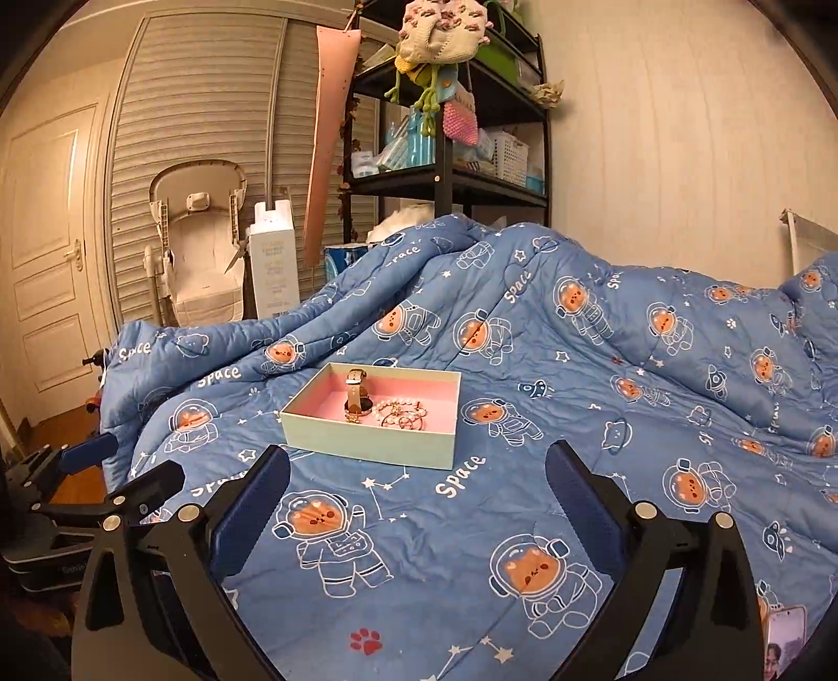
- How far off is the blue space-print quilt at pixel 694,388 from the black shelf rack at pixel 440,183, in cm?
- Somewhere around 77.8 cm.
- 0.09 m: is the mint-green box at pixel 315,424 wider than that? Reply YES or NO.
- YES
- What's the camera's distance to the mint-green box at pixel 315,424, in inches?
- 13.1 in, roughly.
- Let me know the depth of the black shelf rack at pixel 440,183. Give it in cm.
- The camera is 78.9 cm from the black shelf rack at pixel 440,183.
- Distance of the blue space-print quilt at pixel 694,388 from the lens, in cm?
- The blue space-print quilt at pixel 694,388 sits about 41.4 cm away.
